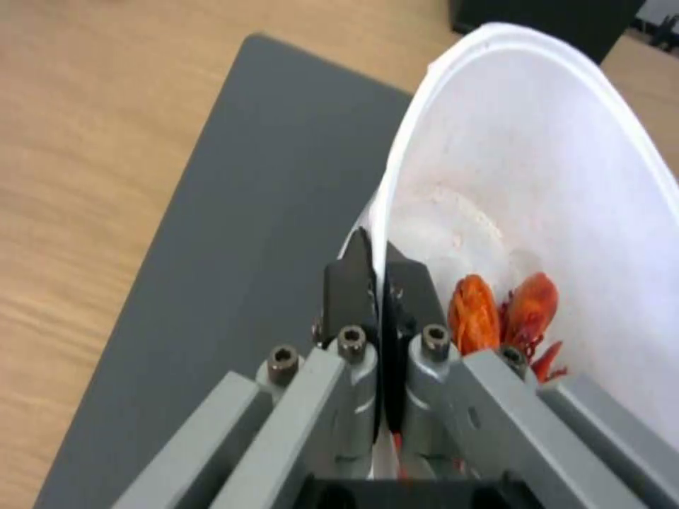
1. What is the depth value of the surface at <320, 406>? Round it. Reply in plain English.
Its depth is about 7 cm.
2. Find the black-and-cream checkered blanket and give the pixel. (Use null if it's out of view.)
null
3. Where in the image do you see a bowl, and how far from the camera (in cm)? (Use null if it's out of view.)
<552, 177>, 21 cm
